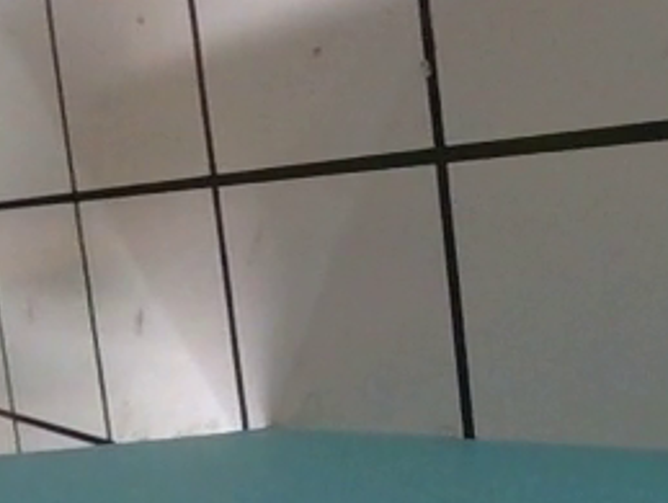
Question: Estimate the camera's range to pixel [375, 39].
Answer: The depth of pixel [375, 39] is 26 centimetres.

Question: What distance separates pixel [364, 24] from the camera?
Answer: Measured from the camera, pixel [364, 24] is 26 centimetres away.

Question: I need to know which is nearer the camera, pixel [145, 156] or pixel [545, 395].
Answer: Of pixel [145, 156] and pixel [545, 395], the shallower in depth is pixel [545, 395].

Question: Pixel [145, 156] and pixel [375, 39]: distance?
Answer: The distance from pixel [145, 156] to pixel [375, 39] is 12 centimetres.

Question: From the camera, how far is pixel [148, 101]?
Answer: Along the camera's viewing axis, pixel [148, 101] is 35 centimetres out.

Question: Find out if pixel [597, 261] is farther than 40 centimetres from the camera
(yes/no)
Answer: No

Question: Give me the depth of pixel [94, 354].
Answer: Along the camera's viewing axis, pixel [94, 354] is 41 centimetres out.

